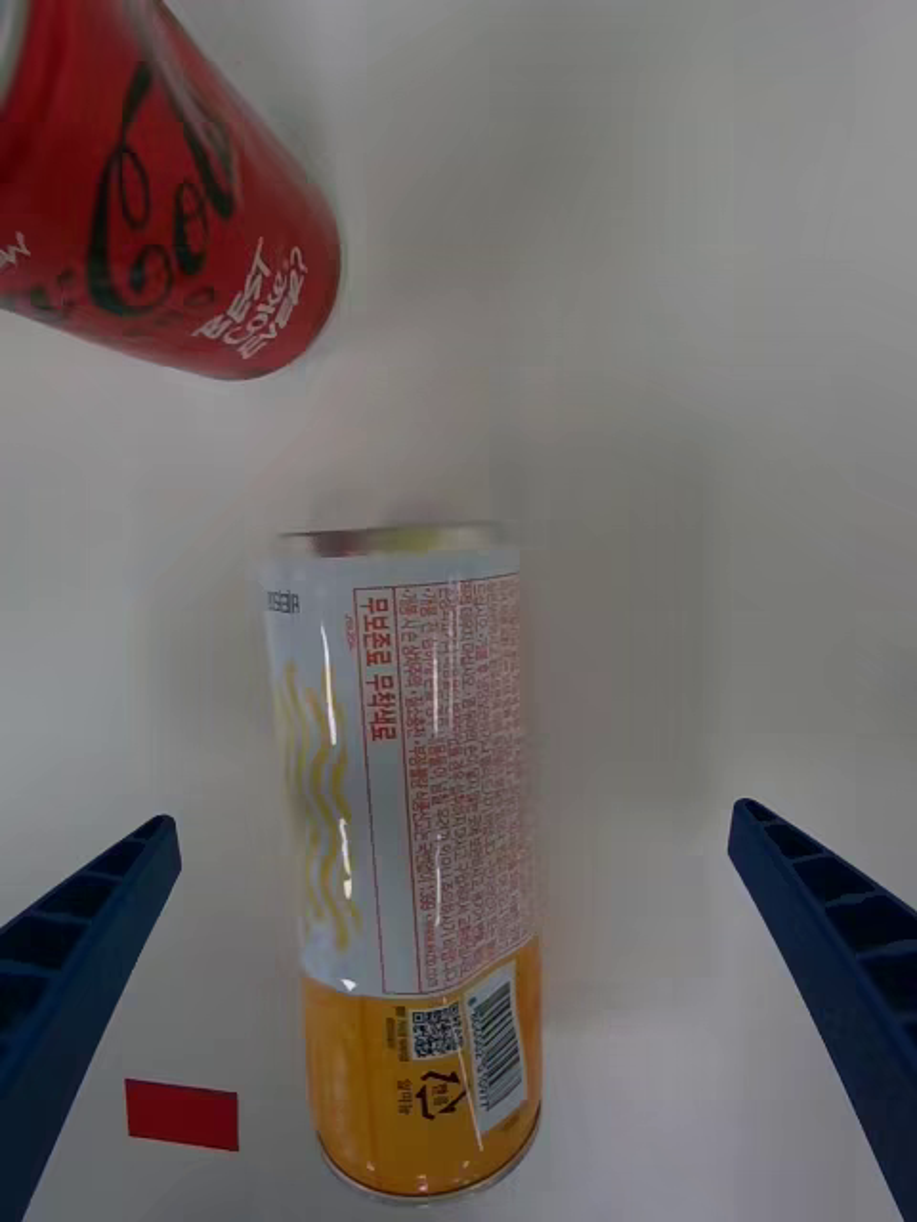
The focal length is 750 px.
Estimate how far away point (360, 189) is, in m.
0.173
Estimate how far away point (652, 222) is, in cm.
16.3
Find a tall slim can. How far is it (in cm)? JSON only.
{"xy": [411, 858], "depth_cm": 13.7}
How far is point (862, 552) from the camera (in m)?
0.165
